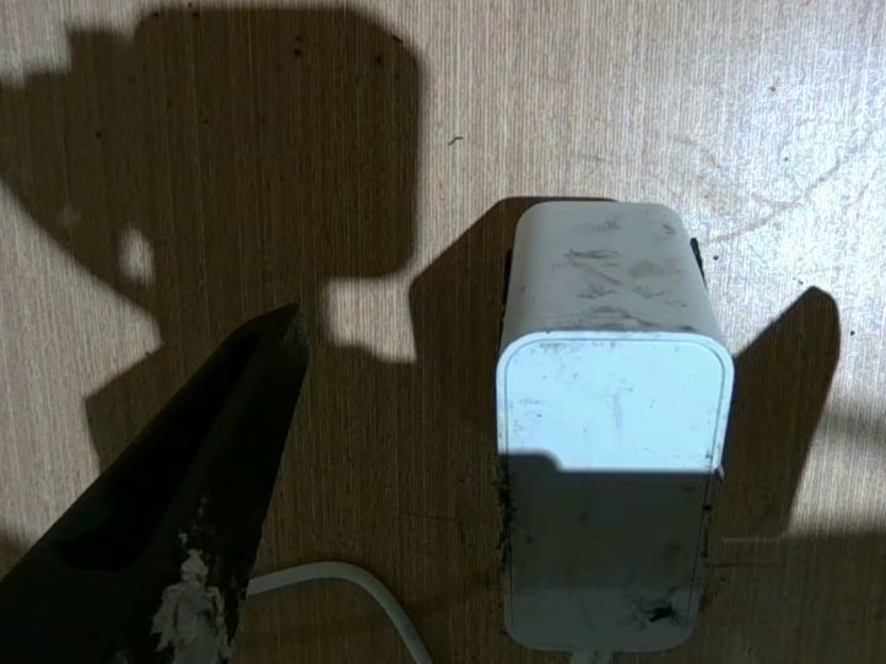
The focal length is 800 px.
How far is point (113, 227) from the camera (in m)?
0.141
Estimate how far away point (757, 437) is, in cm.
15.4
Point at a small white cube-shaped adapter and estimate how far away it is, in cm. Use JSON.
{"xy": [609, 435], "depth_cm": 9.5}
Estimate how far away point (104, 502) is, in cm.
7.9
